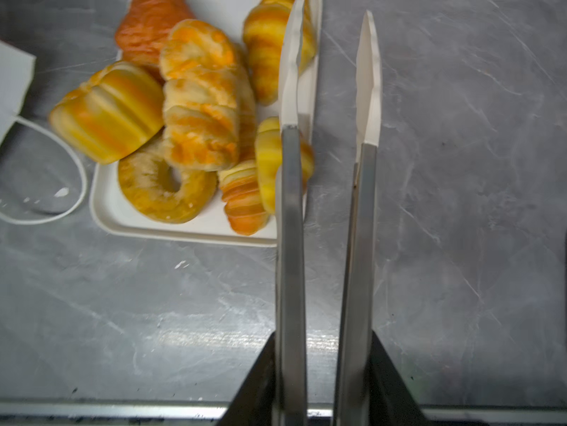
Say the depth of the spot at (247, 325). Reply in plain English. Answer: About 26.4 centimetres from the camera.
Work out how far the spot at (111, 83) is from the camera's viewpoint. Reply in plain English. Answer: Around 21.2 centimetres.
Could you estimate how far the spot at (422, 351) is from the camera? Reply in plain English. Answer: About 24.0 centimetres from the camera.
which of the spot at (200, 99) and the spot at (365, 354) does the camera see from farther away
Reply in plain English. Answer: My answer is the spot at (200, 99).
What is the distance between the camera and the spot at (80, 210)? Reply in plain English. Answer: It's about 29.5 centimetres away.
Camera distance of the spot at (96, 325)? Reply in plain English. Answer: About 28.1 centimetres from the camera.
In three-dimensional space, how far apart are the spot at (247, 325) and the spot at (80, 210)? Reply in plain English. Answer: That's roughly 21.3 centimetres.
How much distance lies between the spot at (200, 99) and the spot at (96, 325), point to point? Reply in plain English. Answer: Close to 24.1 centimetres.
